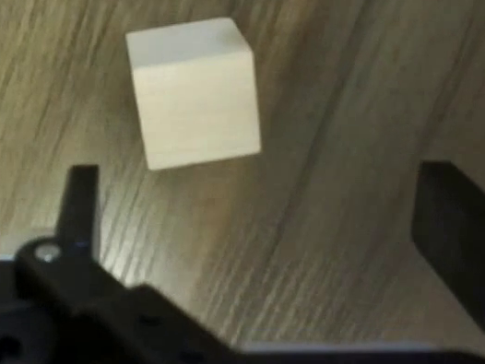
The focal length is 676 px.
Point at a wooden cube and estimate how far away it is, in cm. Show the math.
Location: (198, 103)
Opposite edges: (136, 102), (255, 83)
Size in the image = sqrt((255 - 136)^2 + (102 - 83)^2) = 121 px
Physical size ≈ 3.0 cm
Distance from the camera = focal length * physical size / size in the image = 676 * 3.0 / 121 = 16.8 cm
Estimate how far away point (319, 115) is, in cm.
20.9
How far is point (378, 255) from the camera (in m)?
0.231
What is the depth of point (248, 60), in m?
0.166
